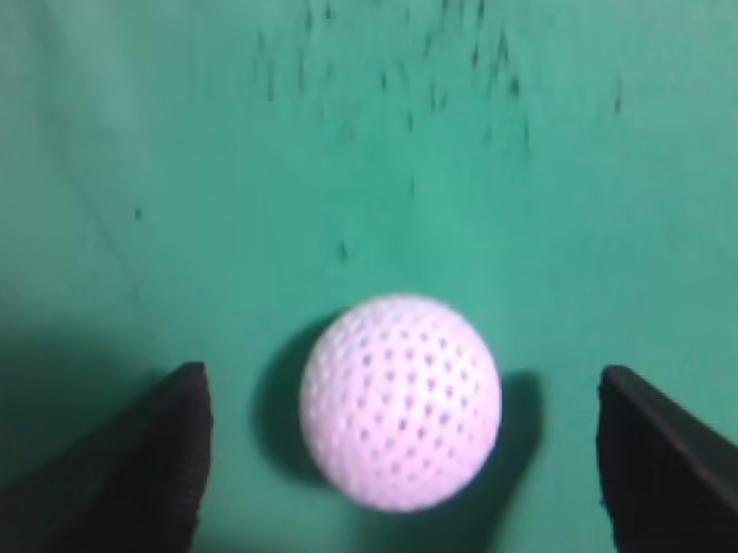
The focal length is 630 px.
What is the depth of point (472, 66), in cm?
13.5
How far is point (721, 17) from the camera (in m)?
0.13
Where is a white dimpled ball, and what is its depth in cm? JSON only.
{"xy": [399, 400], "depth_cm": 11.8}
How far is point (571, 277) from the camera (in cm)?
14.3
